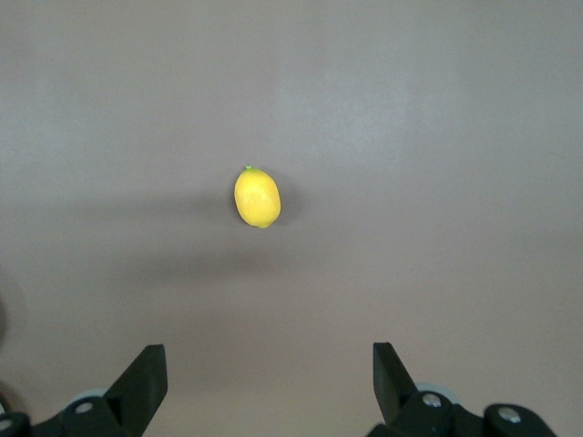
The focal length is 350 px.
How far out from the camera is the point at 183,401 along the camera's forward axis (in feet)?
2.010

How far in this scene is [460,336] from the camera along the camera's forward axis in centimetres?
59.3

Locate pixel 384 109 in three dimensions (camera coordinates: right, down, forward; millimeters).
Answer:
(137, -166, 529)

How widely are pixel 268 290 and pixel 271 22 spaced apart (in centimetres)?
41.0

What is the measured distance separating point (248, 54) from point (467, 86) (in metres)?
0.330

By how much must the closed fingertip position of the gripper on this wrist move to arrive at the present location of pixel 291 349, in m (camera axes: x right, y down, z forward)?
(0.006, 0.160, 0.433)

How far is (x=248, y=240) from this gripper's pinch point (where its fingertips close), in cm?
40.8

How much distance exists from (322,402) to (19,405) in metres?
0.532

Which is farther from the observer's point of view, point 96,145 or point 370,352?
point 370,352

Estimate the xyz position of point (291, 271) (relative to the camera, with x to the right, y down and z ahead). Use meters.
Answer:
(-0.003, 0.084, 0.574)

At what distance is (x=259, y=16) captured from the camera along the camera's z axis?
1.663 ft

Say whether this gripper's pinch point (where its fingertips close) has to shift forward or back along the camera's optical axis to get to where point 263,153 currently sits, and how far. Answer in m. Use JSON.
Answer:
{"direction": "forward", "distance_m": 0.379}

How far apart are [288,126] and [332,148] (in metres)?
0.076

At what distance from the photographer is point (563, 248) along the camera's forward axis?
566mm

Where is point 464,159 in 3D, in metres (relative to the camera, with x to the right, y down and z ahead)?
(0.263, -0.093, 0.541)

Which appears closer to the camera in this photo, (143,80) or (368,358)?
(143,80)

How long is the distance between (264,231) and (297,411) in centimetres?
32.9

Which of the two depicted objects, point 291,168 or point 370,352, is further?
point 370,352

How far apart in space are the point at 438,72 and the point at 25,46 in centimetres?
61.0

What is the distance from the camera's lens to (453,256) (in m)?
0.569

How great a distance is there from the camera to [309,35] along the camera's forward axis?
0.511 meters

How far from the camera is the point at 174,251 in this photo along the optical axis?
569mm

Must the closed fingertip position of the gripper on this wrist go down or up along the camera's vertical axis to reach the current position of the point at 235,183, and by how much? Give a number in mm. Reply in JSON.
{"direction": "up", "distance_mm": 117}

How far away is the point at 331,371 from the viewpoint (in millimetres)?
604

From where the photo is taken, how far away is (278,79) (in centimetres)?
52.2
